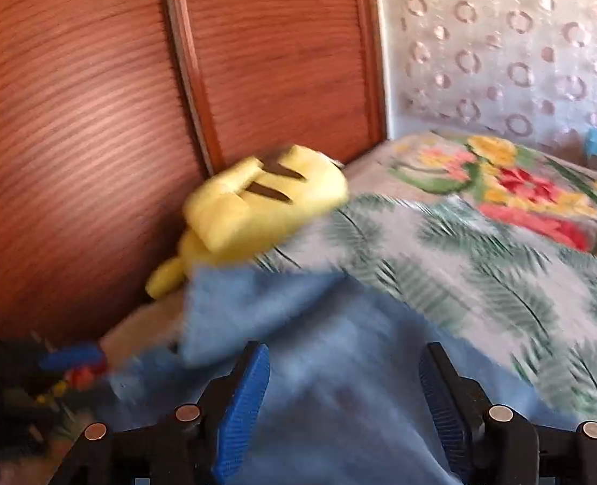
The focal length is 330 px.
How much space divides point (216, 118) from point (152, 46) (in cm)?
23.3

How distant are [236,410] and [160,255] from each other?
702 millimetres

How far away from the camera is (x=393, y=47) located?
5.508 feet

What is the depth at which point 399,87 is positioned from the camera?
5.973 ft

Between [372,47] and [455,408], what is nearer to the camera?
[455,408]

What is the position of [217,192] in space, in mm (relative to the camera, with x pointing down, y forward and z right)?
(-101, 656, -165)

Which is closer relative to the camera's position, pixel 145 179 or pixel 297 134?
pixel 145 179

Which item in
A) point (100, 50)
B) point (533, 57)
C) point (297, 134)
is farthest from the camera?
point (533, 57)

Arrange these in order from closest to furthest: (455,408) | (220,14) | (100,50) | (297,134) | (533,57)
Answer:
1. (455,408)
2. (100,50)
3. (220,14)
4. (297,134)
5. (533,57)

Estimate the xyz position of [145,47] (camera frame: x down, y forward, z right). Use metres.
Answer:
(-0.382, 0.526, -0.316)

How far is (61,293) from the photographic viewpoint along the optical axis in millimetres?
541

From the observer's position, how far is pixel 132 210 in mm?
634

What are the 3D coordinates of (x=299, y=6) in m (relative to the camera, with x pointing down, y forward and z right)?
(-0.638, 0.737, -0.021)

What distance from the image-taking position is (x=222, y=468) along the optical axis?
64 mm

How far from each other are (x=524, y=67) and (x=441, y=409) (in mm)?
1848

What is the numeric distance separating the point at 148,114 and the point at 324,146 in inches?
22.60

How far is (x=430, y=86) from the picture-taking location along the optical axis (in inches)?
66.42

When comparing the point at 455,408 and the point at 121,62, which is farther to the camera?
the point at 121,62

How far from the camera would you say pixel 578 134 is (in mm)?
1182

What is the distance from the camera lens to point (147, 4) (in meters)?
0.480

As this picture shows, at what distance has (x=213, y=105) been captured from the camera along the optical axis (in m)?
0.692

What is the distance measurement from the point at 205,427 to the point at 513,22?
1.905 metres

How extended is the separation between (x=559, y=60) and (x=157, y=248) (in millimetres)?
1856
